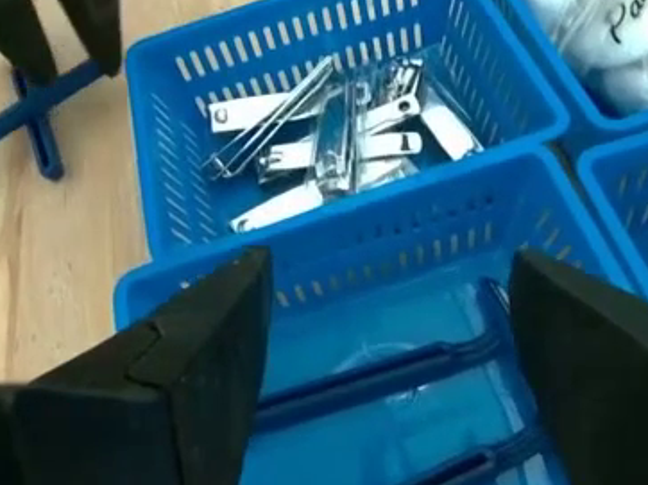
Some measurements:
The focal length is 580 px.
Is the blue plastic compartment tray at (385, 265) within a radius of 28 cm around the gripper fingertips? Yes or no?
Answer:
yes
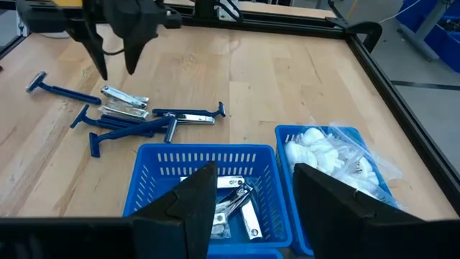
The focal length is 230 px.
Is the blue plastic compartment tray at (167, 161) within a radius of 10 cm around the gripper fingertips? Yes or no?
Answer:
no
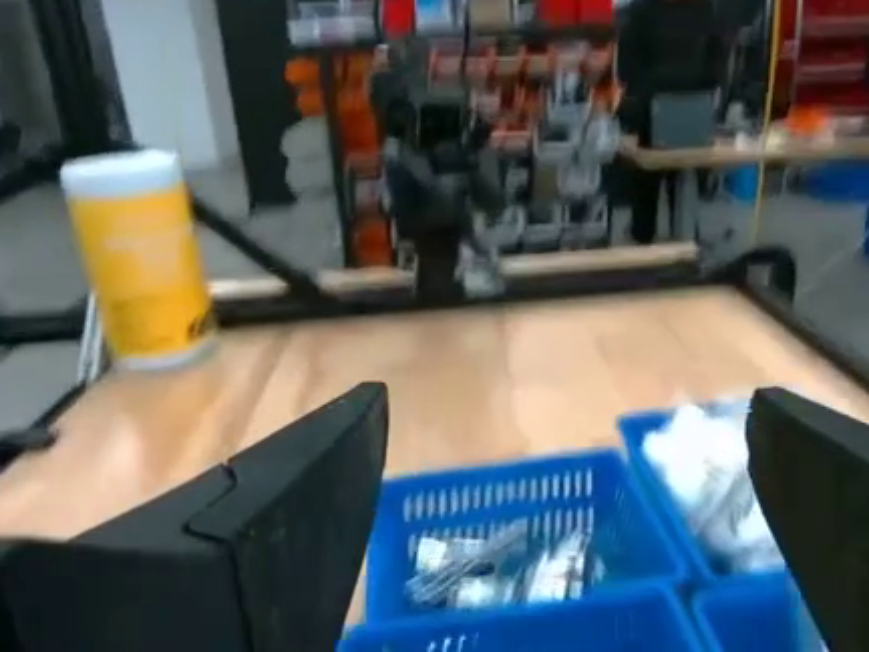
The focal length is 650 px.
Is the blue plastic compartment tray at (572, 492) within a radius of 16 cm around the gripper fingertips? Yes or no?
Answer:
no
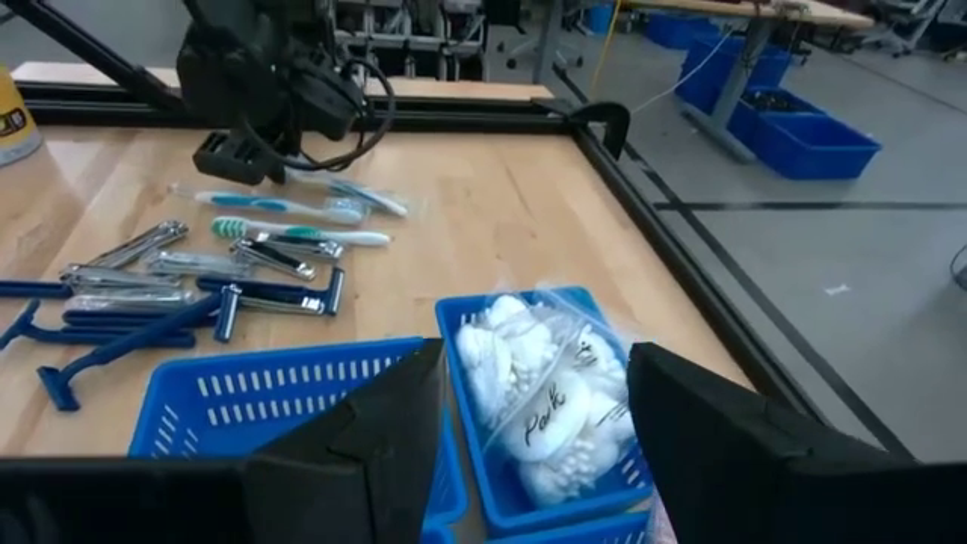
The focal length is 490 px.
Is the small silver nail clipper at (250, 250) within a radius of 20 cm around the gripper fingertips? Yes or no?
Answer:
no
